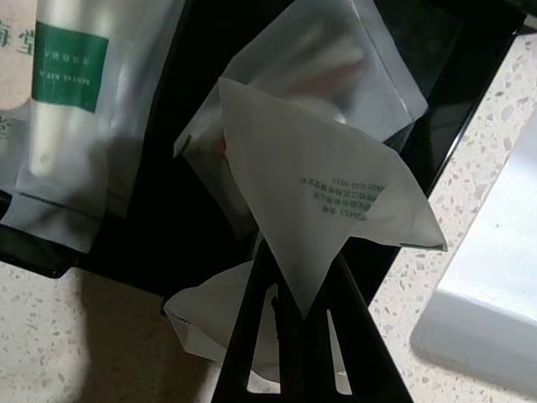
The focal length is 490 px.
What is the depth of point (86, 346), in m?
0.260
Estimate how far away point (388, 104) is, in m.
0.196
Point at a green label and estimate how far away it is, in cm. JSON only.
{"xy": [68, 51], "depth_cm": 17.9}
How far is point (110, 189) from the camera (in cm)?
20.6
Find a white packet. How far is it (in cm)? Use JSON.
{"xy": [320, 59], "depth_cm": 18.8}
